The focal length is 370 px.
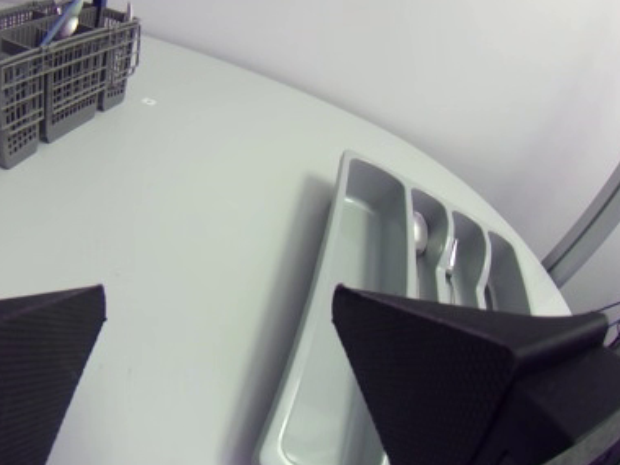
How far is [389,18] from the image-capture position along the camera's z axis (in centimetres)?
60.1

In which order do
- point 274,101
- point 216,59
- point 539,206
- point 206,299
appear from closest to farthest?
1. point 206,299
2. point 274,101
3. point 216,59
4. point 539,206

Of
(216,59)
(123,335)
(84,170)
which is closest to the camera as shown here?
(123,335)

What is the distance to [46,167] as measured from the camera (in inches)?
11.62

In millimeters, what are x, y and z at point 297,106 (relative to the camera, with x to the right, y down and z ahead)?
(-16, -217, 621)

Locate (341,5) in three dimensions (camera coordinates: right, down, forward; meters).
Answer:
(0.079, -0.410, 0.593)

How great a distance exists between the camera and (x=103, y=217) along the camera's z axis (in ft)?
0.954

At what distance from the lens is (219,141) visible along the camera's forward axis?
17.71 inches

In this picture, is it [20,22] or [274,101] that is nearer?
[20,22]

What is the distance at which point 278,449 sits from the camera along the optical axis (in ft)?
0.634

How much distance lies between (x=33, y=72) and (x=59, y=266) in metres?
0.185

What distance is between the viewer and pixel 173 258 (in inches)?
11.71

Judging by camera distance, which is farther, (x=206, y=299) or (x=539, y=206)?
(x=539, y=206)

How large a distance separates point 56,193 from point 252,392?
246 millimetres

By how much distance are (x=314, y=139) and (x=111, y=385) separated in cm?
45.2

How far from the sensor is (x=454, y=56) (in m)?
0.631

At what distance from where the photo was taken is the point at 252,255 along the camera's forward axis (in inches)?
13.37

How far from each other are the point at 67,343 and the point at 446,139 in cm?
79.3

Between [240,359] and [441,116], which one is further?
[441,116]

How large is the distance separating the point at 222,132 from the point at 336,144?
193 mm

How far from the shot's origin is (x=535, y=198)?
80.4cm

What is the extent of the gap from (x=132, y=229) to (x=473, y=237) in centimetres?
41.0

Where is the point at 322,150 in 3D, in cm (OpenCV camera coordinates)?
(2.0, -11.9, 54.0)
